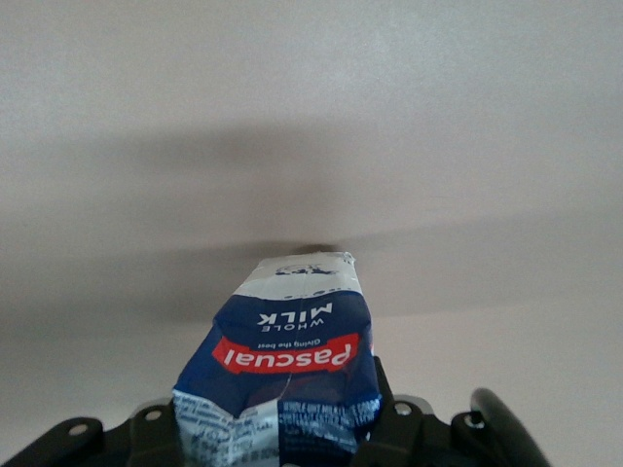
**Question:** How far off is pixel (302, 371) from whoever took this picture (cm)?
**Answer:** 13.1 centimeters

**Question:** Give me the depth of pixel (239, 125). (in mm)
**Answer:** 292 millimeters

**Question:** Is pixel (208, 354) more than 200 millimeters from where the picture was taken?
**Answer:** no

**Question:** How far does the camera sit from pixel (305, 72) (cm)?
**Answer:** 27.9 centimeters

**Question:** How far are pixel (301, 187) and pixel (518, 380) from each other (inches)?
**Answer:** 11.6 inches

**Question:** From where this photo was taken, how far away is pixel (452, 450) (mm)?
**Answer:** 101 millimeters

